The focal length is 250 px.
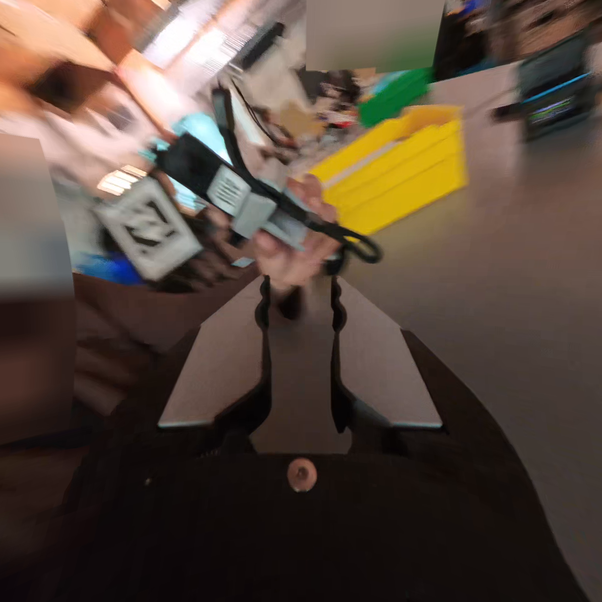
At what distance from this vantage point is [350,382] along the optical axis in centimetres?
7.3

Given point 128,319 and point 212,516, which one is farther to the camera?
point 128,319

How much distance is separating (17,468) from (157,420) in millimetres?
358

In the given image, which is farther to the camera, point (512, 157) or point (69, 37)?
point (69, 37)

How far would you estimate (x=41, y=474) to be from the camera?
0.271 metres

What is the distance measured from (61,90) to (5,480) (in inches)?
235.37

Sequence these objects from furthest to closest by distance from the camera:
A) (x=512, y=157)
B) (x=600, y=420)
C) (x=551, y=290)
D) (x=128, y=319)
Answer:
(x=128, y=319) > (x=512, y=157) > (x=551, y=290) > (x=600, y=420)

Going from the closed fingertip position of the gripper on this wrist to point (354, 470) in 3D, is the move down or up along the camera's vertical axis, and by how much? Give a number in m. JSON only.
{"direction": "down", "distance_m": 0.048}

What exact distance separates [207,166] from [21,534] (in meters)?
0.392

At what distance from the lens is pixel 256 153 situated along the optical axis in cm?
264.7

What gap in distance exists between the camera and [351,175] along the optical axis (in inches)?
14.03

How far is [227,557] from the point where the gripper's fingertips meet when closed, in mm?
126

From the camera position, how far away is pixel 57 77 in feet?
12.356

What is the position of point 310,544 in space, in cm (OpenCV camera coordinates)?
(0.2, 4.0, 4.1)

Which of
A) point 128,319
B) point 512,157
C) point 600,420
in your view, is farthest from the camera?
point 128,319

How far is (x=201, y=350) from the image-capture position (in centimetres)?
8.4

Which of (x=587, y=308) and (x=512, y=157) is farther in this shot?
(x=512, y=157)

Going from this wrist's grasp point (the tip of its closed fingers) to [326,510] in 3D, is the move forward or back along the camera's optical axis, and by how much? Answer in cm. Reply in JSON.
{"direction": "back", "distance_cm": 10.8}

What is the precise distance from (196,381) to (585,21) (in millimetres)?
3184

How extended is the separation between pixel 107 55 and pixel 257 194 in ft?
18.843

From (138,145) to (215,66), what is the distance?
1.996 metres

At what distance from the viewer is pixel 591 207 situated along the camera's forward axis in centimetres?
23.1

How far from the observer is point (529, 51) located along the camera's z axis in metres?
3.173

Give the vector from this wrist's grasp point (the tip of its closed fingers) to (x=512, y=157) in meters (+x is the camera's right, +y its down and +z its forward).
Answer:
(0.300, -0.189, 0.205)

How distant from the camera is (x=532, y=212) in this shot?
26.4cm

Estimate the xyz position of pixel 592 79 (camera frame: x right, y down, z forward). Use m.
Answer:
(0.346, -0.263, 0.300)

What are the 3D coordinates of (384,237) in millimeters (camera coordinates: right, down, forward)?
(128, -97, 387)
